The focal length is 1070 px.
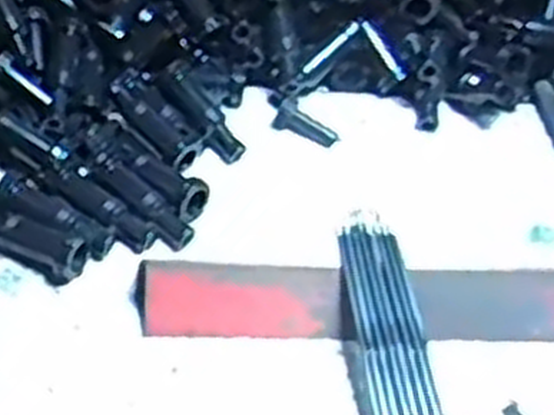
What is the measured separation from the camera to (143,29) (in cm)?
64.9

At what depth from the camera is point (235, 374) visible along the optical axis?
0.512 meters

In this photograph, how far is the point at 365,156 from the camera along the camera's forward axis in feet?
2.128

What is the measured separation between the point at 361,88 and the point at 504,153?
0.098 m

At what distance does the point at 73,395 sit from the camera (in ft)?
1.583

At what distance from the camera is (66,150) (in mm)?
583

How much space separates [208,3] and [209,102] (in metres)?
0.073

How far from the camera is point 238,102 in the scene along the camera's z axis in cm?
66.1

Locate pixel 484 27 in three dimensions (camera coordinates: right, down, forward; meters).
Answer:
(0.131, -0.115, 0.694)

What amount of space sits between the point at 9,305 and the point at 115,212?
0.077m

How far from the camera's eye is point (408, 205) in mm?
626

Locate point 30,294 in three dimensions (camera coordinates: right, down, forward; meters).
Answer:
(-0.123, 0.043, 0.526)

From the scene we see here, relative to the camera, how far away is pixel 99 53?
63.4 centimetres

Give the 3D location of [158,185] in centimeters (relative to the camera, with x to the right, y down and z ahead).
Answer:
(-6.5, -1.2, 57.5)

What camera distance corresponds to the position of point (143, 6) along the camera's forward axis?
0.651 m

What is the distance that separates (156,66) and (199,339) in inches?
8.27
